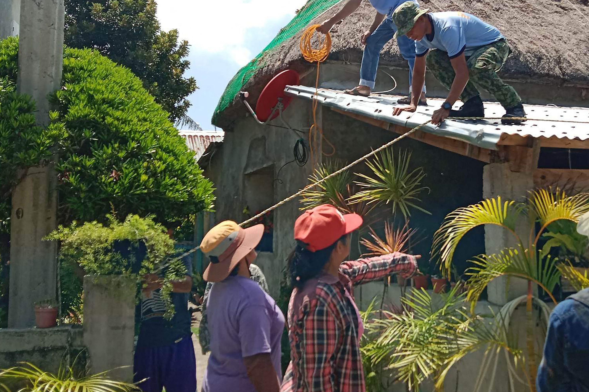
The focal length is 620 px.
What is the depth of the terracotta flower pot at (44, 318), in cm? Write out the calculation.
Edge pixels: (34, 315), (57, 315)
Physical size ≈ 15.7 cm
Size in pixels = 57 - 34 = 23 px
Depth = focal length · physical size / size in pixels = 620 · 15.7 / 23 = 423.2 cm
